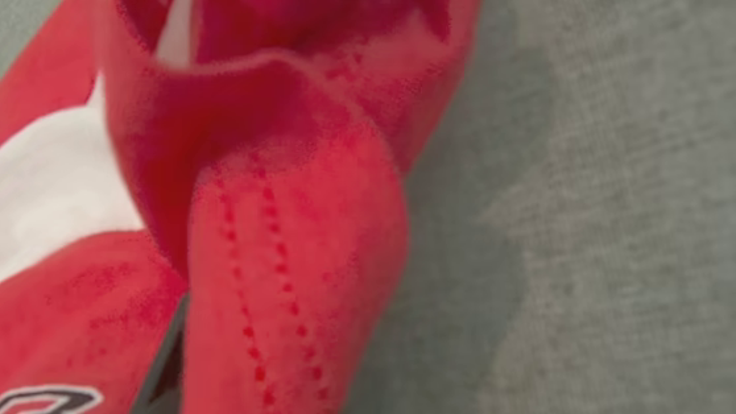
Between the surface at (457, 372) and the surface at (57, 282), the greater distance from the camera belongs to the surface at (57, 282).
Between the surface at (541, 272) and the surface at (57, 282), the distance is 0.08 m.
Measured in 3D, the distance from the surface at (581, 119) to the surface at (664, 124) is 0.01 m.
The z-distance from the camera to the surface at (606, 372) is 0.08 m.
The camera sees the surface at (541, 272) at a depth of 0.09 m.
